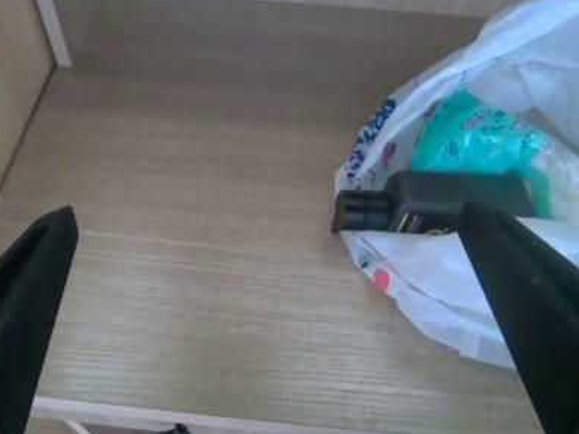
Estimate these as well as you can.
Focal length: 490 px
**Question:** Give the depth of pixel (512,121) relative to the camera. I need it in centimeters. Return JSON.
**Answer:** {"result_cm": 37.9}

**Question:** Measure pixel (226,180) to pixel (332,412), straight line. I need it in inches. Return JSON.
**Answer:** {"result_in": 7.7}

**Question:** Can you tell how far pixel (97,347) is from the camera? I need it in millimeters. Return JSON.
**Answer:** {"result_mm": 304}

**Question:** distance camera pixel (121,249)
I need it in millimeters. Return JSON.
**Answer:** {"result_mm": 349}

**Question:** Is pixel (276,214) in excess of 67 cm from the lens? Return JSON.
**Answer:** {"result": false}

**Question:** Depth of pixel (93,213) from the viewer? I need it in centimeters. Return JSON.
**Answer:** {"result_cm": 36.3}

